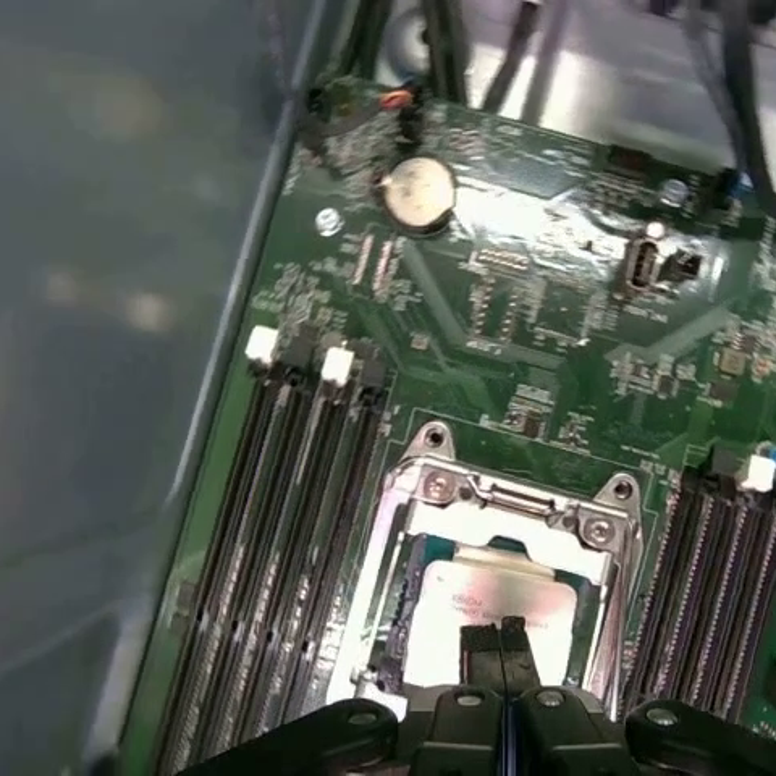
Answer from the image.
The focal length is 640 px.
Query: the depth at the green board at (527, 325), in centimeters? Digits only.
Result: 18.6
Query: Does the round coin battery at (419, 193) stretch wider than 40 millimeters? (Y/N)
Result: N.
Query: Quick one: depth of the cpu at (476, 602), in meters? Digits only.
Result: 0.174
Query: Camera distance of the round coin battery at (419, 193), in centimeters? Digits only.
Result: 18.1
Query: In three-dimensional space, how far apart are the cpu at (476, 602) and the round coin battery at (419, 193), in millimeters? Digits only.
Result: 114
